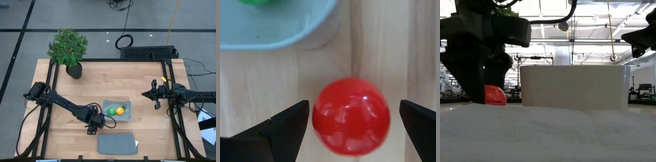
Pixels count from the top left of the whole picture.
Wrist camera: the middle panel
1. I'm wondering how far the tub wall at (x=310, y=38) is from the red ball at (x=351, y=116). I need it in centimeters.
7.2 cm
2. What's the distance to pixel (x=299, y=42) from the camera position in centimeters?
12.4 cm
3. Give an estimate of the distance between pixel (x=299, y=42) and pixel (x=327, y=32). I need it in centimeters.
2.5 cm
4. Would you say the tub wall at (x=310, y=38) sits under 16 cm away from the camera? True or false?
true
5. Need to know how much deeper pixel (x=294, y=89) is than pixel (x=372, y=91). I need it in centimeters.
3.9 cm
